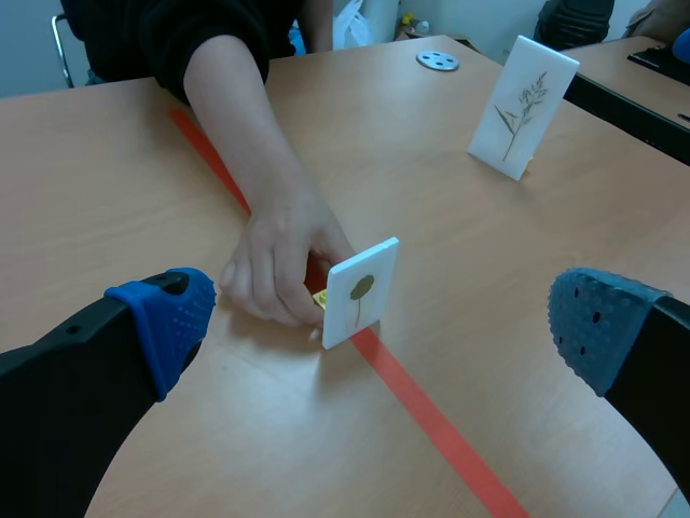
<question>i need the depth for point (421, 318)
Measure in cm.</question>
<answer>roughly 35.8 cm</answer>
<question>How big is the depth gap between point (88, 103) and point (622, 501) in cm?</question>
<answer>roughly 22.9 cm</answer>
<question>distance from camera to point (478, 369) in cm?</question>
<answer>roughly 33.3 cm</answer>
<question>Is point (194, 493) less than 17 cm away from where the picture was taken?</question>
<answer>nope</answer>
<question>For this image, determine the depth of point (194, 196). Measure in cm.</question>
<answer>roughly 42.1 cm</answer>
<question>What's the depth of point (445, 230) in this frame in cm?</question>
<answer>roughly 44.2 cm</answer>
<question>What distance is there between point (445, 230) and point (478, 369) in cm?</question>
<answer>roughly 16.1 cm</answer>
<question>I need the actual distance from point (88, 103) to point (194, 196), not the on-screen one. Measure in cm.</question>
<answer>roughly 22.4 cm</answer>
